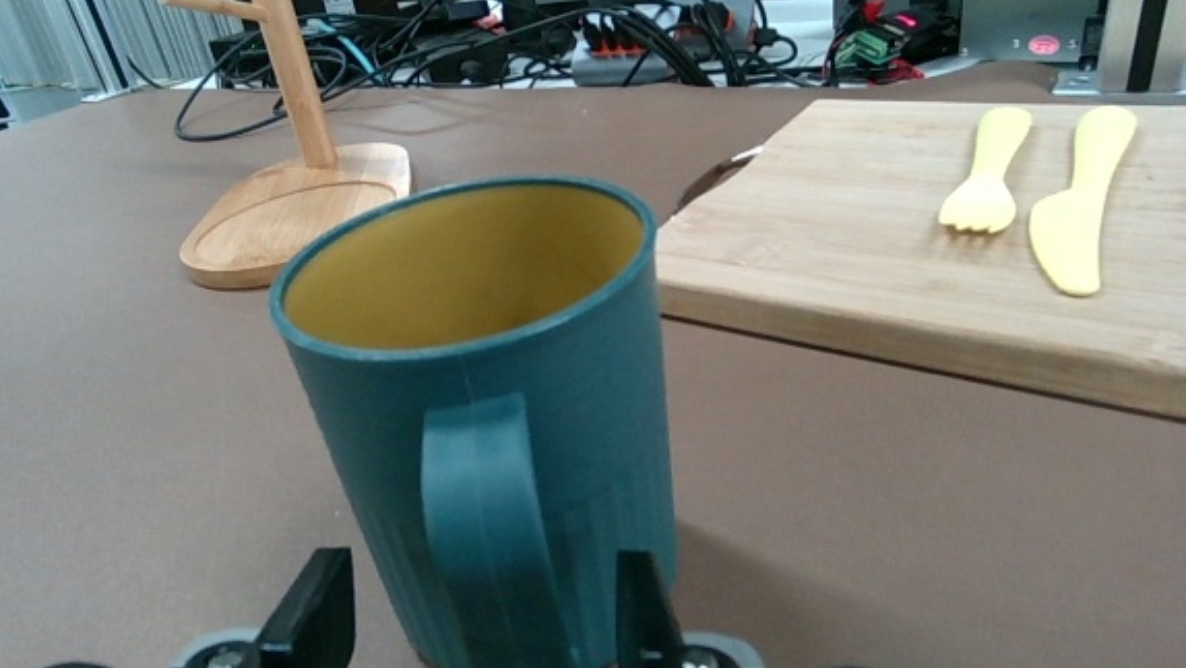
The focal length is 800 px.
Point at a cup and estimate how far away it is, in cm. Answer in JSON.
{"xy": [484, 412], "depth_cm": 13.6}
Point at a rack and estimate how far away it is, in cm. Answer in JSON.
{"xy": [286, 81], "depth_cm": 54.1}
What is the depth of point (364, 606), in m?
0.217
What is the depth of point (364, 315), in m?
0.197
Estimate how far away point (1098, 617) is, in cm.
17.6
